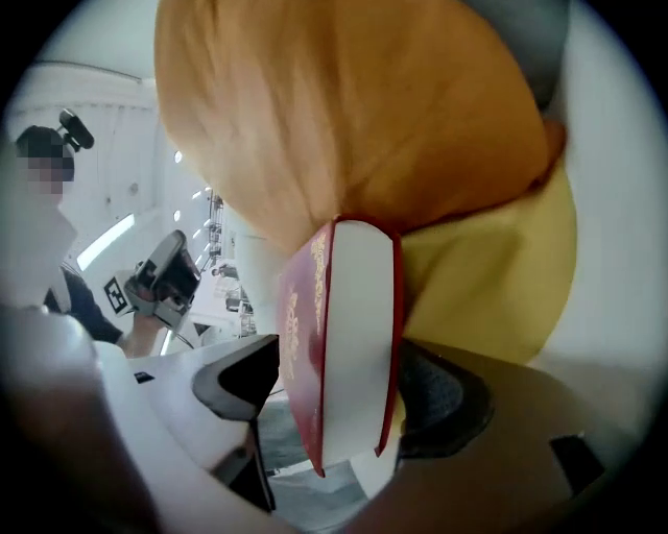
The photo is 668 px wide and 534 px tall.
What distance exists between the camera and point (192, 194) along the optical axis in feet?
13.48

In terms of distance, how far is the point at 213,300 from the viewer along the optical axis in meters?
5.04

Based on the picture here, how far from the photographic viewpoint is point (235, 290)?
4.79 meters

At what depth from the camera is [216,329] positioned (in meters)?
4.58
